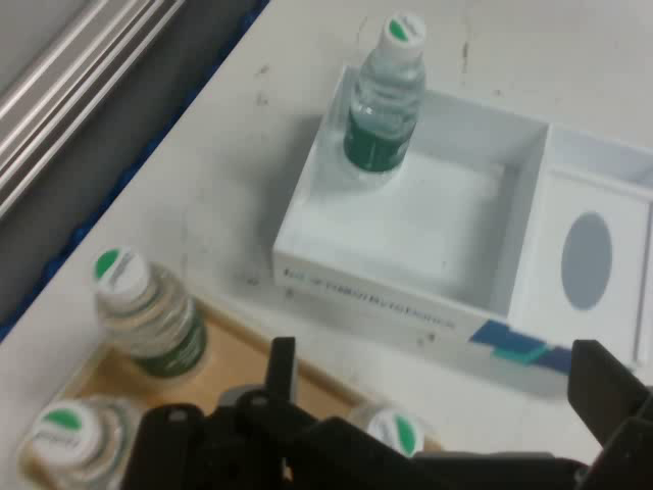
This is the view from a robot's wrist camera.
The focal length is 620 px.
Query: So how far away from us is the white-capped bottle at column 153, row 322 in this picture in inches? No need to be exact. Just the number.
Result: 15
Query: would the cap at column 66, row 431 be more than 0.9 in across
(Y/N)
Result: Y
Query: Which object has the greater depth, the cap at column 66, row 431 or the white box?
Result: white box
